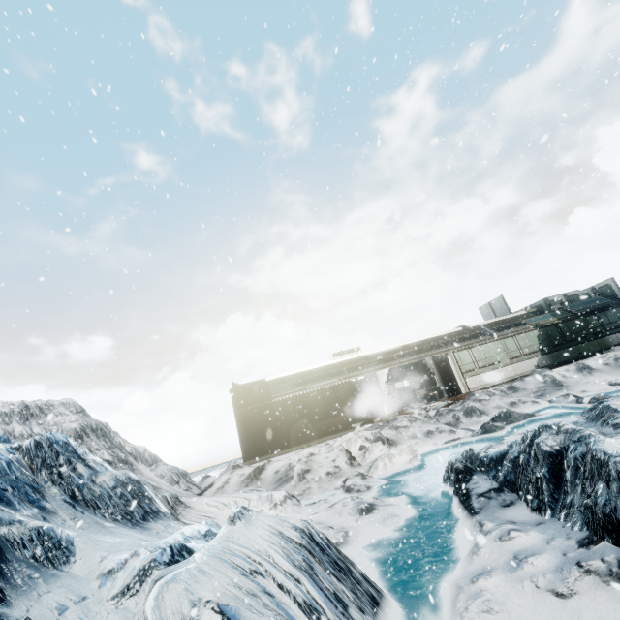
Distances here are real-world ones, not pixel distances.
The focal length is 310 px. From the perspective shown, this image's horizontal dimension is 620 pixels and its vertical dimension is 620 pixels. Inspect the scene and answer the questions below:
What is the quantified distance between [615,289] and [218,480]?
31462mm

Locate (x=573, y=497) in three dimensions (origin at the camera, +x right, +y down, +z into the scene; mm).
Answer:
(3927, 2799, 4629)

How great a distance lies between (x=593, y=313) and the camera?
22781 millimetres

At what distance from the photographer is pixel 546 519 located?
4.84 metres

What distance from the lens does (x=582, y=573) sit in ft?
11.3

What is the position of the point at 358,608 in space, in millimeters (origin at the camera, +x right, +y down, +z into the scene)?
(600, 3666, 3803)

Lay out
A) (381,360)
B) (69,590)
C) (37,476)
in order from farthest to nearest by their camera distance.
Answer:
(381,360)
(37,476)
(69,590)

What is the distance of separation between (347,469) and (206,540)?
23.1ft

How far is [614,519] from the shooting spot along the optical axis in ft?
11.9

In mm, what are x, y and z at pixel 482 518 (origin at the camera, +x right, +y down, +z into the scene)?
(3048, 3680, 5465)

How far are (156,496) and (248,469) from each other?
6.80 meters

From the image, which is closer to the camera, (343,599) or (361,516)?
(343,599)

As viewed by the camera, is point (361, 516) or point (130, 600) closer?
point (130, 600)

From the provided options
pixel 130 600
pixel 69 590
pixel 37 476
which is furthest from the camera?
pixel 37 476

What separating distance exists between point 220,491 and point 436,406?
1206cm

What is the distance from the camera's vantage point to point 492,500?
5.91 meters

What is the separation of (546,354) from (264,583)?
24.3m

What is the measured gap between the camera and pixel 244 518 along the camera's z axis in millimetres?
4434

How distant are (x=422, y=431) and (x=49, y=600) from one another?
501 inches

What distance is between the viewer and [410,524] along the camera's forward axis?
6.50m

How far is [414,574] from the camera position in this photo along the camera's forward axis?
5.05 meters

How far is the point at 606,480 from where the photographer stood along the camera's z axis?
152 inches
